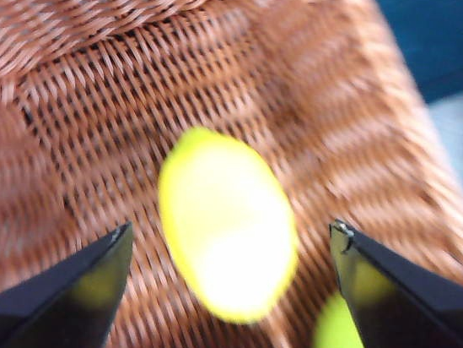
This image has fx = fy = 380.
What is the vertical displacement of the basket at pixel 125,80 from the gripper axis in the gripper frame? No need to be exact. Reply in plain English. -> Shift 4 cm up to line up.
Is the yellow lemon at pixel 229,225 on the gripper's line, within 2 cm? Yes or no? -> yes
Identify whether the basket at pixel 125,80 is left or right of the gripper in the image. Reply in plain English. -> For the basket at pixel 125,80, it's left.
Determine if the end effector, advanced 20 cm along its pointing direction, would still be short of the basket at pixel 125,80. Yes or no? -> no
I need the approach-axis distance from the fingertips to the yellow lemon at pixel 229,225. No need to be exact. Reply in plain English. -> The yellow lemon at pixel 229,225: 3 cm.
